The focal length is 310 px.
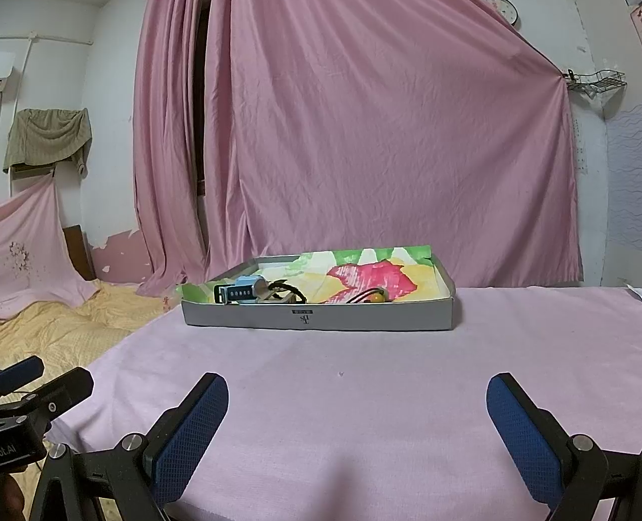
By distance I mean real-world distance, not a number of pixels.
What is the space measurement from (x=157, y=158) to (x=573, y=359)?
1956mm

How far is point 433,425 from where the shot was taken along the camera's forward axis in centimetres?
17.9

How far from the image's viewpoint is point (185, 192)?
150.3 centimetres

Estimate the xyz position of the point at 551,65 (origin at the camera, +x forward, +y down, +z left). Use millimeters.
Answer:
(804, -841, -898)

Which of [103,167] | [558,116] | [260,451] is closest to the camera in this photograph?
[260,451]

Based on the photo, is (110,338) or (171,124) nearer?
(110,338)

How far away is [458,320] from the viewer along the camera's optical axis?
0.327 metres

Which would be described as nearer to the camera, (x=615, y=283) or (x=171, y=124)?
(x=615, y=283)

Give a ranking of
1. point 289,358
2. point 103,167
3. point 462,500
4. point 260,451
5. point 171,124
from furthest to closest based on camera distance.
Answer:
point 103,167, point 171,124, point 289,358, point 260,451, point 462,500

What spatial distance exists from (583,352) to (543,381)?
80 millimetres

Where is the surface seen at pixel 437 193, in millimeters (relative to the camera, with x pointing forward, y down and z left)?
(1080, -256, -430)

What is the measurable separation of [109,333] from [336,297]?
112.0 centimetres

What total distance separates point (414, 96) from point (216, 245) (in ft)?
3.399

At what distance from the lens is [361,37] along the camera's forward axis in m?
1.046

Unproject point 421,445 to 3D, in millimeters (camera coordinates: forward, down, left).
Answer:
(163, 117, -62)

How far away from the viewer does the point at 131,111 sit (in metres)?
1.603

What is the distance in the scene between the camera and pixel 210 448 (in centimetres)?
17.5

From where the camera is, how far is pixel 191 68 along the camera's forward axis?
1326 millimetres

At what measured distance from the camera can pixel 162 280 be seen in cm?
174.5

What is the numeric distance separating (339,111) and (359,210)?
416 millimetres

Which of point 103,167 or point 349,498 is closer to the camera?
point 349,498

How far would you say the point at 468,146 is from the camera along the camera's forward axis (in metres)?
1.017

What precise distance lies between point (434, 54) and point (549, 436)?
131.9 centimetres
